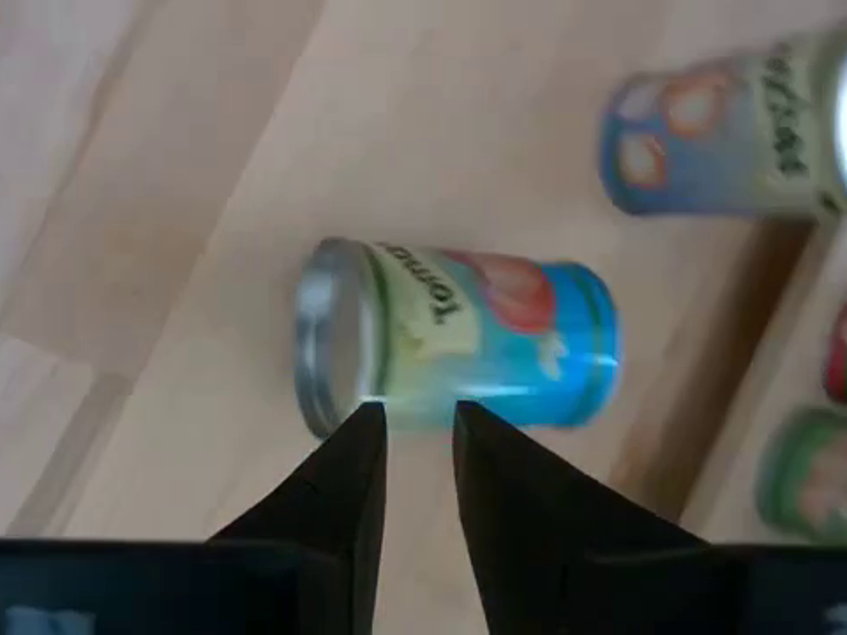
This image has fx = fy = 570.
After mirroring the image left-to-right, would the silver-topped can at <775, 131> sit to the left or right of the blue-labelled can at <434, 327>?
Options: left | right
left
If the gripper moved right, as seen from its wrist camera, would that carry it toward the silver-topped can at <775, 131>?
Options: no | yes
yes
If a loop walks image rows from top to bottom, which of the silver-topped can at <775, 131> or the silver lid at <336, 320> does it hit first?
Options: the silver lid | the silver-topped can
the silver-topped can
